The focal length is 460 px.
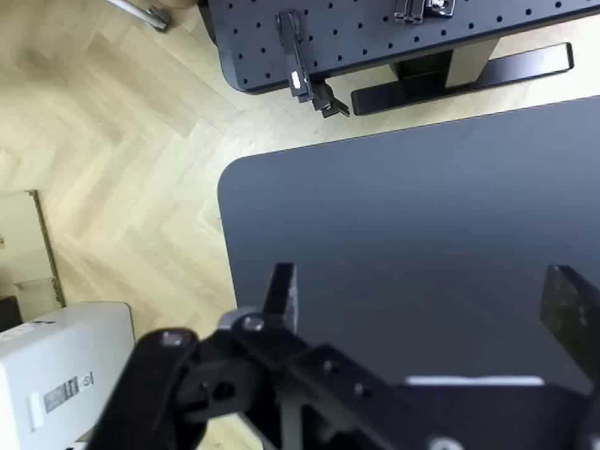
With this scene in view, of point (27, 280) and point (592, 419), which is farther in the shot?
point (27, 280)

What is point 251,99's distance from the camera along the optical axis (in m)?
1.474

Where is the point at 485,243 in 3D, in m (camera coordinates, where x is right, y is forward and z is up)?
(0.251, 0.602, -0.025)

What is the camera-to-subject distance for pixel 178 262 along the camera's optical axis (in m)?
1.635

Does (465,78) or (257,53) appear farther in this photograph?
(465,78)

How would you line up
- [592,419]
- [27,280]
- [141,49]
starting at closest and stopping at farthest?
[592,419] → [141,49] → [27,280]

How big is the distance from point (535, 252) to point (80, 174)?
1.567 m

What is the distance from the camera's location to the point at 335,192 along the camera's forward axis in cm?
64.7

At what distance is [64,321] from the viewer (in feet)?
5.049

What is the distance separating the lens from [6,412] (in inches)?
48.72

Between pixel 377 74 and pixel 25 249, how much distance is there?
1413mm

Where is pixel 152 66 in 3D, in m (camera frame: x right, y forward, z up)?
(-0.480, 1.556, 0.521)

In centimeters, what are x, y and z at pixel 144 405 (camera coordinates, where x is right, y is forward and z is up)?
(-2.9, 9.0, -3.4)

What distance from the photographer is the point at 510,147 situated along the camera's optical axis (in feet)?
1.885

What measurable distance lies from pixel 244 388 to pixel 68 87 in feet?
5.901

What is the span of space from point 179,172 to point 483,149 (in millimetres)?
1194

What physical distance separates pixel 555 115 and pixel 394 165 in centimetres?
21.0

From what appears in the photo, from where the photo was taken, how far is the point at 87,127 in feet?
5.442

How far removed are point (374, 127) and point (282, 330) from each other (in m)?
1.296

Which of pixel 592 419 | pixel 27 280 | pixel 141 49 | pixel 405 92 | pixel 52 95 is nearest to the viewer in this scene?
pixel 592 419

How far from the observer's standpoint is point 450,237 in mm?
613

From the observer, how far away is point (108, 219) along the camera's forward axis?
5.542 feet

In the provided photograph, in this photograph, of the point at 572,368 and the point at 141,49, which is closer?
the point at 572,368
